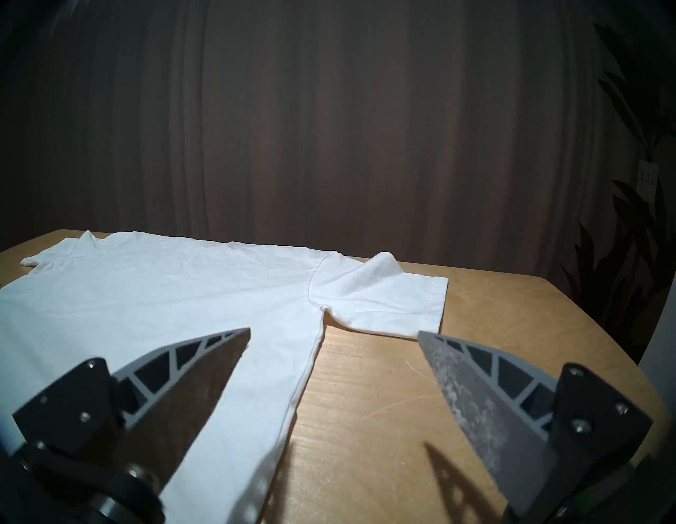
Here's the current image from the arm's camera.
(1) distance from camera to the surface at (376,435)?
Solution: Approx. 0.155m
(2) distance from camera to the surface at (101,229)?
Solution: Approx. 1.198m
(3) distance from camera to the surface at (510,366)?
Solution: Approx. 0.069m
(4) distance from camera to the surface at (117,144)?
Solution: Approx. 1.057m
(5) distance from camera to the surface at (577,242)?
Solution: Approx. 0.860m
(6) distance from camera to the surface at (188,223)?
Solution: Approx. 1.131m
